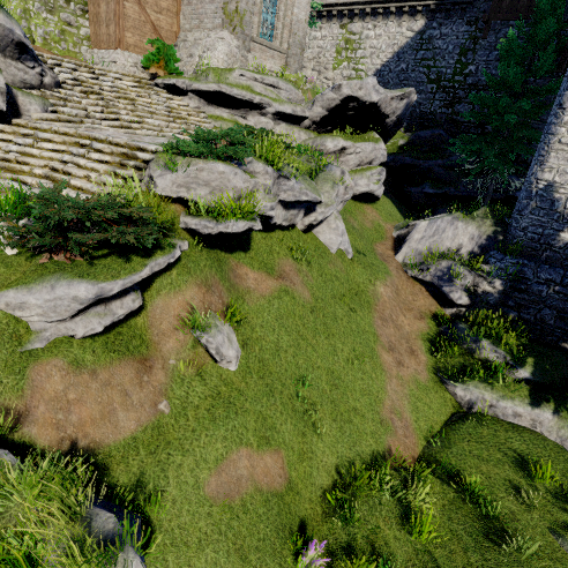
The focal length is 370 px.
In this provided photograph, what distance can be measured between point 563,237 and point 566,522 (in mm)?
8971

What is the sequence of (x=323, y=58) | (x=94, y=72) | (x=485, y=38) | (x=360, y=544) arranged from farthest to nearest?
(x=323, y=58) → (x=485, y=38) → (x=94, y=72) → (x=360, y=544)

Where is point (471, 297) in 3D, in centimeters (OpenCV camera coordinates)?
(711, 49, 1397)

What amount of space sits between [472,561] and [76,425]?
321 inches

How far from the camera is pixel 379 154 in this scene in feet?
61.7

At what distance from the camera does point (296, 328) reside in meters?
9.95

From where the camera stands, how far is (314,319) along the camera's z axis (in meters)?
10.6

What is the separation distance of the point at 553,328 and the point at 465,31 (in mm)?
21609

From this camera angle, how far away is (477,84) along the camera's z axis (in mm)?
24412

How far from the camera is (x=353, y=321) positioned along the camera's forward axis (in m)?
11.7

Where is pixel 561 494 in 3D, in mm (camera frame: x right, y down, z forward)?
(6784, 5140, 9081)

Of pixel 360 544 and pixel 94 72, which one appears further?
pixel 94 72

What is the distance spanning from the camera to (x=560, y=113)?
1224cm

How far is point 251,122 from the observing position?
16.9 metres

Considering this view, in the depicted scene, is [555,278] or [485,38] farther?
[485,38]

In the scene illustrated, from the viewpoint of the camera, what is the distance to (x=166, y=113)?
1438 centimetres

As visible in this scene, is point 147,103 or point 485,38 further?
point 485,38

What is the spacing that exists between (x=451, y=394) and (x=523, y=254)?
6125 mm

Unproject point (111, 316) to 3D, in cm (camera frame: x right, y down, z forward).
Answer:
(-304, 57, 654)

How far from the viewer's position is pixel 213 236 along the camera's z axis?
27.4 feet

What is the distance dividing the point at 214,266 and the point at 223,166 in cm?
231

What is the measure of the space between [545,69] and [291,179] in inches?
631

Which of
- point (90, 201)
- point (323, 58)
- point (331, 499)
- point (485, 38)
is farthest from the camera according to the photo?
point (323, 58)
